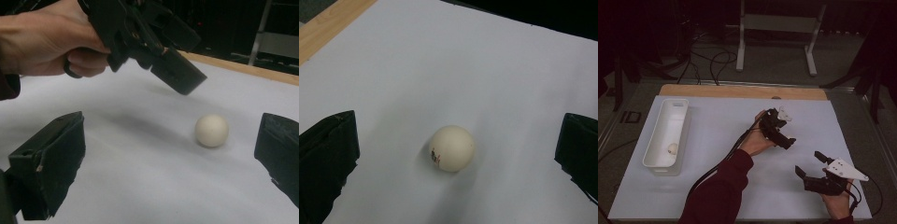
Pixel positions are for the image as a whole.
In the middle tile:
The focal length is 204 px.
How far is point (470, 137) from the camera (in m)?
0.17
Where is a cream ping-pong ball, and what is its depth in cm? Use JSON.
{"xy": [452, 149], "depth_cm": 16.2}
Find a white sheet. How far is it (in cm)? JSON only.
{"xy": [483, 65], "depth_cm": 25.6}
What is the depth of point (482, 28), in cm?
29.5
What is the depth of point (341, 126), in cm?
7.3
